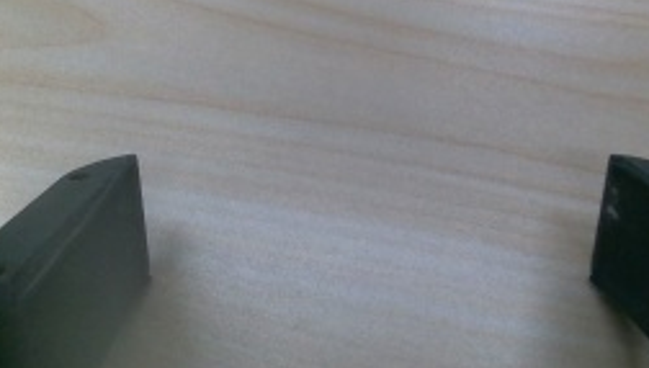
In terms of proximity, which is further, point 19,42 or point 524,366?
point 19,42

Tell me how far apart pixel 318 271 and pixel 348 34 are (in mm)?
58

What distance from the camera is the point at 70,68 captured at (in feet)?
0.42

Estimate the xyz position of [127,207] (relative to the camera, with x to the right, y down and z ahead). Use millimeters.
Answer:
(-30, 3, 85)

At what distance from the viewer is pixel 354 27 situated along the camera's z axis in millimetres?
132

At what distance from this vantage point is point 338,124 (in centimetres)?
12.1

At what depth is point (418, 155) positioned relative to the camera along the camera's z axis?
4.65 inches

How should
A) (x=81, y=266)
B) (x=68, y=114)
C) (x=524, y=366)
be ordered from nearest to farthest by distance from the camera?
(x=81, y=266) < (x=524, y=366) < (x=68, y=114)

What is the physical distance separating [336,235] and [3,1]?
10.2cm

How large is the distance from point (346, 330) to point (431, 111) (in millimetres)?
51

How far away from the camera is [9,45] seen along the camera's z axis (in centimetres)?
12.9

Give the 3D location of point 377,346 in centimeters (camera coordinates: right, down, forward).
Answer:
(0.9, 2.9, 10.2)

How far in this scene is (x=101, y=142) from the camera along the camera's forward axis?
119mm

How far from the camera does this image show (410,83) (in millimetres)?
126

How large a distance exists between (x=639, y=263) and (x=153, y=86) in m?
0.10

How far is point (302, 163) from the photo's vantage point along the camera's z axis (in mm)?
117

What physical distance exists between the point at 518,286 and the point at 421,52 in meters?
0.06

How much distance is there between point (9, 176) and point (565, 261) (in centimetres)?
11.3

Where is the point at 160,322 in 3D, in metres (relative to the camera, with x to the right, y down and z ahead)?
(-0.030, 0.025, 0.104)

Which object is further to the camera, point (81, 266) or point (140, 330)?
point (140, 330)

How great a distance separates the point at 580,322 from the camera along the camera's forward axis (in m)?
0.10

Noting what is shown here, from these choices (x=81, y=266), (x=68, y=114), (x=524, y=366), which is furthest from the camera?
(x=68, y=114)

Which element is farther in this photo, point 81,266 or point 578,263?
point 578,263
